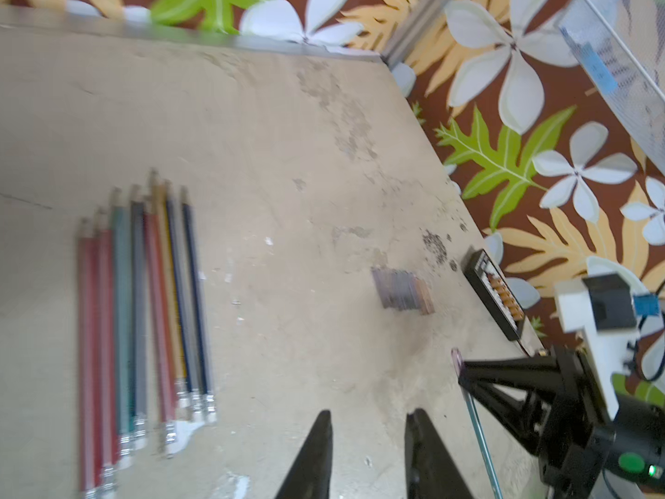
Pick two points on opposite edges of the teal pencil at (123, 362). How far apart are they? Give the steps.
Actual size ≈ 18.6 cm
Edges: (120, 192), (126, 466)
Size in pixels = √((126 − 120)² + (466 − 192)²) = 274 px
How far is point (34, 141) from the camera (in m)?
0.229
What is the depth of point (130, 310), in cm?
22.7
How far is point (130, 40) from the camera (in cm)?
30.4
